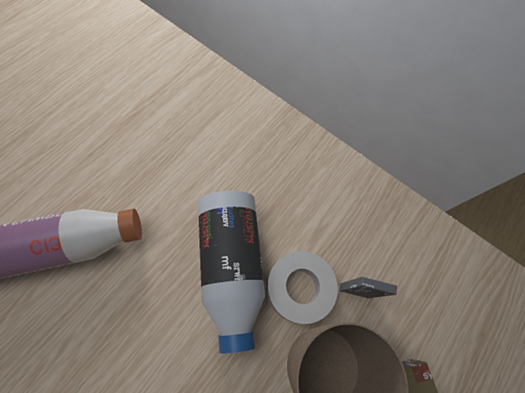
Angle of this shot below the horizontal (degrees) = 69
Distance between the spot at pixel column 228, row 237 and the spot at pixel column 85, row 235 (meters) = 0.121
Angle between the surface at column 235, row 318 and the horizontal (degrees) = 29
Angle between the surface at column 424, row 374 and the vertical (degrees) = 90
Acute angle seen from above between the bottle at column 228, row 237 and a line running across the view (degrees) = 84
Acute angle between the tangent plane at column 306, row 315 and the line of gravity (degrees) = 90
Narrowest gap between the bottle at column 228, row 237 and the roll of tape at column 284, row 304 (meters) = 0.006
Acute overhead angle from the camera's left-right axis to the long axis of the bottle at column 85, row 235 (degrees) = 14
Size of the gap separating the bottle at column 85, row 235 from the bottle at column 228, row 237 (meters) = 0.055
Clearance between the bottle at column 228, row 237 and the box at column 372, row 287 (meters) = 0.076
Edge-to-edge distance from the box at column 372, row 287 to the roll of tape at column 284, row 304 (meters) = 0.007
